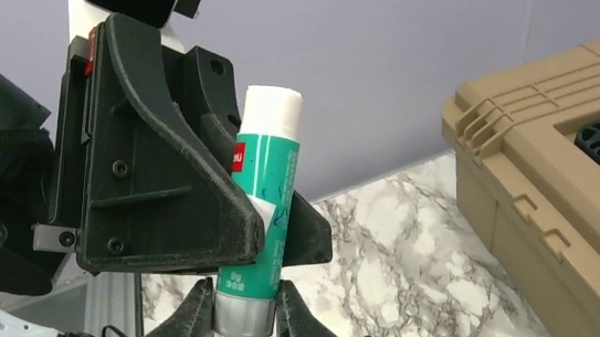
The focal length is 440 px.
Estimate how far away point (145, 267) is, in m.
0.145
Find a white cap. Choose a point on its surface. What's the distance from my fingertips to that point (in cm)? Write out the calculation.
Where the fingertips would meet: pixel (251, 289), depth ~ 14.9 cm
White cap: pixel (273, 108), depth ~ 12.4 cm
Forward = object depth - fingertip depth = 12.4 - 14.9 = -2.5 cm
Right of the fingertips ~ 0.7 cm
Down from the fingertips ~ -5.5 cm
Straight-line distance = sqrt(forward**2 + right**2 + down**2) = sqrt((-2.5)**2 + 0.7**2 + (-5.5)**2) = 6.1 cm
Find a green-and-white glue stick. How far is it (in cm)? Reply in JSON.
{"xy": [266, 153], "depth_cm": 12.3}
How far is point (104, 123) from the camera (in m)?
0.164
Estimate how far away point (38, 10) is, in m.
0.515
